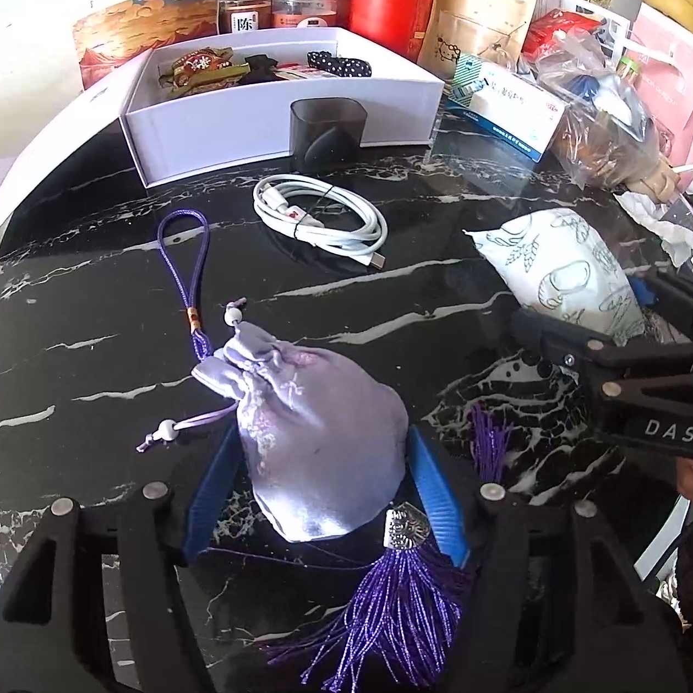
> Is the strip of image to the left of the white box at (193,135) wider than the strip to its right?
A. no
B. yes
A.
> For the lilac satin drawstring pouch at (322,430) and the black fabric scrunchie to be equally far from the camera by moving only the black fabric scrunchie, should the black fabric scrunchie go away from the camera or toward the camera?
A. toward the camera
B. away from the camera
A.
